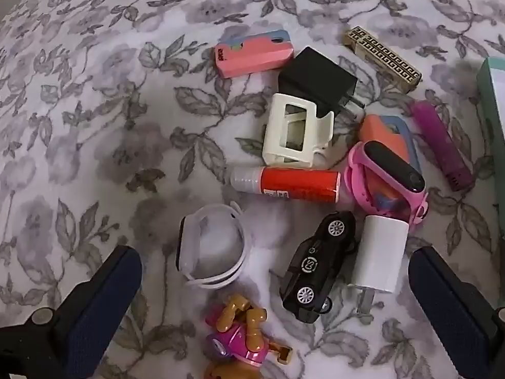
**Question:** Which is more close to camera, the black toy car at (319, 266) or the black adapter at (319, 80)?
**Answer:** black toy car

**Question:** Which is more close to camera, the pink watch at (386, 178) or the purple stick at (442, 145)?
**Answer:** pink watch

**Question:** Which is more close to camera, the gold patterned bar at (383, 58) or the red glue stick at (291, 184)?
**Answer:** red glue stick

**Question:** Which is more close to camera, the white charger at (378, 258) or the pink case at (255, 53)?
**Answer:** white charger

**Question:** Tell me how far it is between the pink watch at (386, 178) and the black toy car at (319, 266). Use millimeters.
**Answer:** 65

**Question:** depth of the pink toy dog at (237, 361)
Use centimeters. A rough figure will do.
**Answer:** 16

